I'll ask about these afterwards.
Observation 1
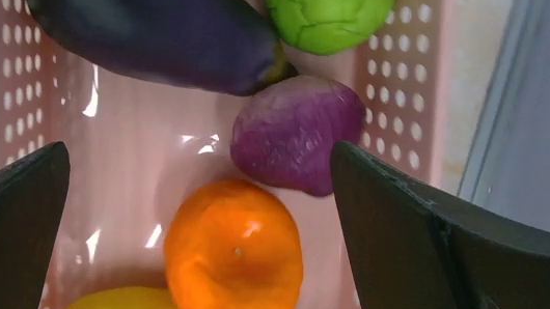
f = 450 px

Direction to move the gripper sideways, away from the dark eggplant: right.
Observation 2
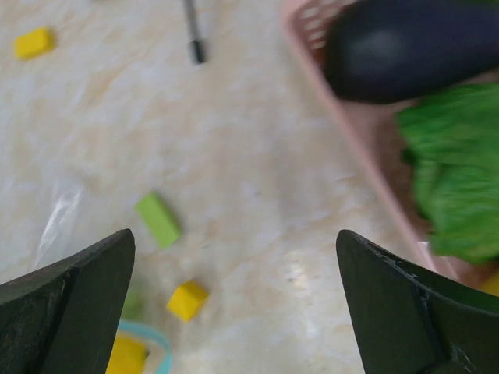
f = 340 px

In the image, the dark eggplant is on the right.
